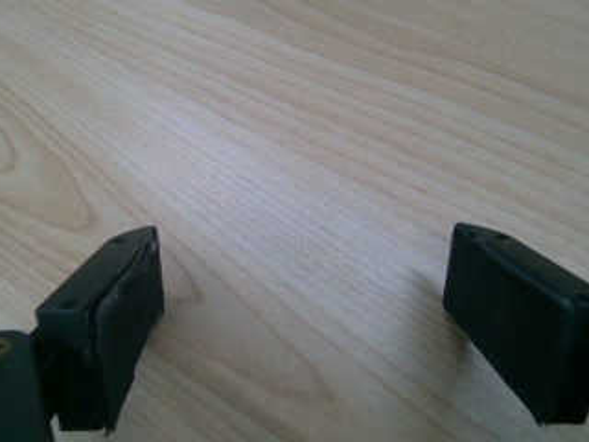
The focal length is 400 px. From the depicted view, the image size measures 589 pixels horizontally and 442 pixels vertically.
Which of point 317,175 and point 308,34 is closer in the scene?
point 317,175

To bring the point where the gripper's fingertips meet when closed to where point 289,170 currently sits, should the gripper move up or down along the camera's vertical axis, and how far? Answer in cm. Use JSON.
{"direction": "up", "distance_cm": 2.2}

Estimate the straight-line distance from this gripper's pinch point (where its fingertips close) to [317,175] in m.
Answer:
0.024

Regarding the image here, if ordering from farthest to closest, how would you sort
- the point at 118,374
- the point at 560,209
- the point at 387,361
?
the point at 560,209, the point at 387,361, the point at 118,374

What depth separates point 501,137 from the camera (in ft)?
0.447

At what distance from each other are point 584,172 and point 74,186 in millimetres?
159

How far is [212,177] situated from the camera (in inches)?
4.82

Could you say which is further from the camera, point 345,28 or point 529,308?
point 345,28

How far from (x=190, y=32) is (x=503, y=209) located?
0.429 ft

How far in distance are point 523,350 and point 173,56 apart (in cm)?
14.4

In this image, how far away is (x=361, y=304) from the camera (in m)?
0.105

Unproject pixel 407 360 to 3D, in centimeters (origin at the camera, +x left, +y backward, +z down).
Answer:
(-2.7, -9.9, 3.4)

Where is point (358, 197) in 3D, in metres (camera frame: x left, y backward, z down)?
(-0.019, -0.122, -0.007)

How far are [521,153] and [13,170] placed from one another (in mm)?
162

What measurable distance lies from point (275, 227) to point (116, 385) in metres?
0.062

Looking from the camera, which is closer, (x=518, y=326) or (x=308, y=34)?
(x=518, y=326)

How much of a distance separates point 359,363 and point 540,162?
0.089 meters

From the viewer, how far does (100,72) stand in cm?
14.4

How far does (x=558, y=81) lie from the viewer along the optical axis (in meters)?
0.151

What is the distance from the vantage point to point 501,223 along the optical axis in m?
0.120

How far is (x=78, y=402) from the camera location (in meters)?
0.060

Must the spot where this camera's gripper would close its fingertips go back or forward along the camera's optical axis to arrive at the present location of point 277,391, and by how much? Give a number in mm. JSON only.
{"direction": "back", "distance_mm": 19}

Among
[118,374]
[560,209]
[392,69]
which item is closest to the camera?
[118,374]

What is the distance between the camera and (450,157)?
0.131 metres

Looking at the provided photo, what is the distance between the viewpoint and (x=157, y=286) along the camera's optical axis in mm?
89

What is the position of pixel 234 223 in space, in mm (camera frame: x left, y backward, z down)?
(17, -115, 1)

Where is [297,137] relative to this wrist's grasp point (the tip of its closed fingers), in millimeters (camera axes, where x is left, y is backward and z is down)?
(2, -19, -34)
